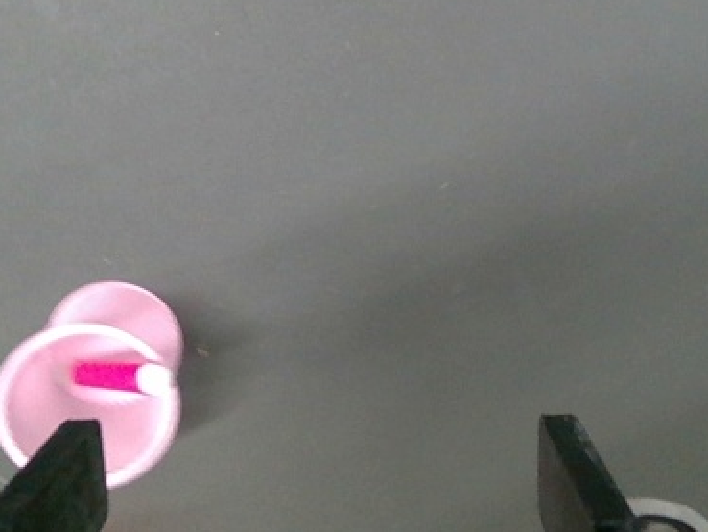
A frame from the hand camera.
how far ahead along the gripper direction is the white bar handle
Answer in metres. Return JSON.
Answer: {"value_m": null}
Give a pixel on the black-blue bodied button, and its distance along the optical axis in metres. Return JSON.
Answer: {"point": null, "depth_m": null}
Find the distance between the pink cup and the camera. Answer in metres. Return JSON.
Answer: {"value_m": 0.439}
